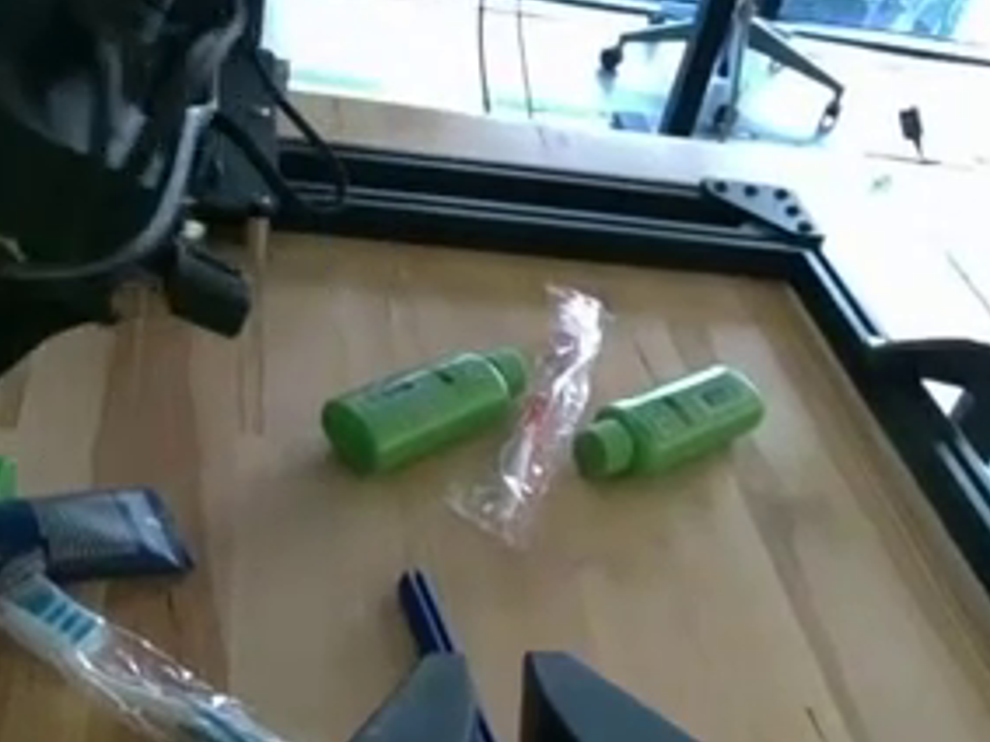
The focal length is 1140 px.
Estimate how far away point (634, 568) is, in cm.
45.7
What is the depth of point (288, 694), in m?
0.382
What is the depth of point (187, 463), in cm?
45.9
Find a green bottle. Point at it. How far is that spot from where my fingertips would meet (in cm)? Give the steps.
Where the fingertips would meet: at (514, 687), depth ≈ 10.9 cm
Green bottle: at (418, 411), depth ≈ 47.5 cm
Forward = object depth − fingertip depth = 47.5 − 10.9 = 36.6 cm
Right of the fingertips ≈ -0.5 cm
Down from the fingertips ≈ -5.3 cm
Straight-line distance = √(forward² + right² + down²) = √(36.6² + (-0.5)² + (-5.3)²) = 37.0 cm
